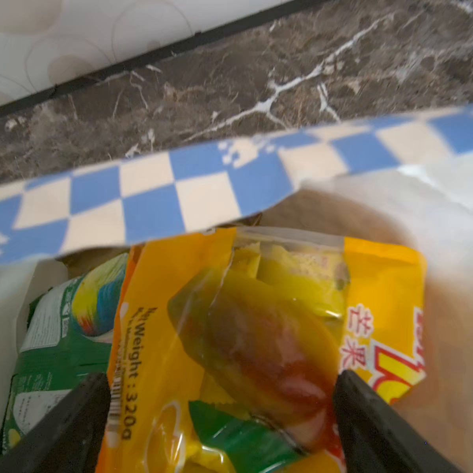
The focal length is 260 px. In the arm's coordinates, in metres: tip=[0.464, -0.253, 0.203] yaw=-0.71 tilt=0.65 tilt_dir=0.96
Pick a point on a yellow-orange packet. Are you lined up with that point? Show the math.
Yellow-orange packet: at (214, 327)
Spot straight below the gripper: (218, 389)
Gap right in the picture ≈ -0.001 m
Gap up in the picture ≈ 0.020 m
Picture right, in the arm's axes = (cos(yaw), sin(yaw)) = (cos(-0.71), sin(-0.71)) = (0.758, -0.652)
Picture up, in the arm's axes = (-sin(yaw), cos(yaw)) = (0.652, 0.758)
Move = gap right × picture right + gap up × picture up = -0.001 × (0.758, -0.652) + 0.020 × (0.652, 0.758) = (0.012, 0.016) m
Goal = tip + move = (0.464, -0.253) + (0.012, 0.016) = (0.476, -0.237) m
Length of the move = √(0.012² + 0.016²) = 0.02000 m
Lined up (within 0.02 m)? 0.02000 ≥ 0.02, so no
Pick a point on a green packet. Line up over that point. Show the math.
Green packet: at (54, 335)
Spot straight below the gripper: (218, 389)
Gap right in the picture ≈ -0.115 m
Gap up in the picture ≈ 0.004 m
Picture right, in the arm's axes = (cos(yaw), sin(yaw)) = (cos(-0.71), sin(-0.71)) = (0.758, -0.652)
Picture up, in the arm's axes = (-sin(yaw), cos(yaw)) = (0.652, 0.758)
Move = gap right × picture right + gap up × picture up = -0.115 × (0.758, -0.652) + 0.004 × (0.652, 0.758) = (-0.085, 0.078) m
Goal = tip + move = (0.464, -0.253) + (-0.085, 0.078) = (0.379, -0.175) m
Length of the move = √((-0.085)² + 0.078²) = 0.115 m
Lined up before the move (within 0.02 m)? 0.115 ≥ 0.02, so no
